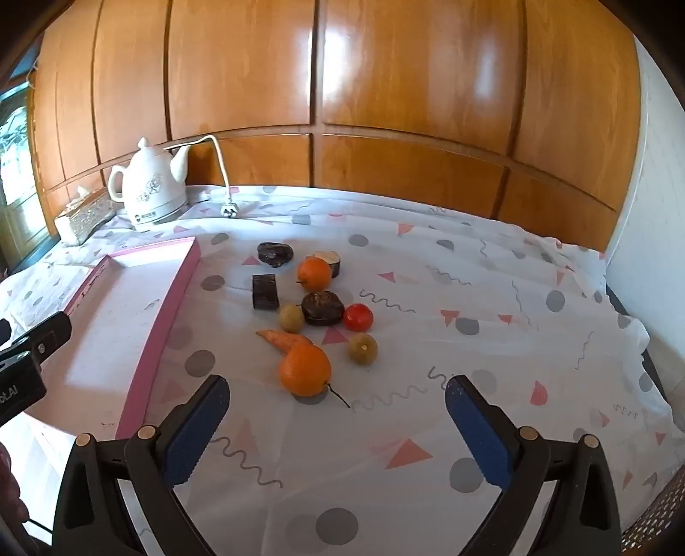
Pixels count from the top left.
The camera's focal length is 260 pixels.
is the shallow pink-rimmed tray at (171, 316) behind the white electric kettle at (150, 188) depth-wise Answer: no
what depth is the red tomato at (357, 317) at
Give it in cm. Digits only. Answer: 25.3
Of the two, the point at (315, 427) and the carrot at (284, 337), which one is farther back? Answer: carrot at (284, 337)
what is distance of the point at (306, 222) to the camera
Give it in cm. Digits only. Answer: 40.3
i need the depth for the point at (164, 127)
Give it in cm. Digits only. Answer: 45.0
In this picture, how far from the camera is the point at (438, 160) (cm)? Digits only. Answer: 42.7
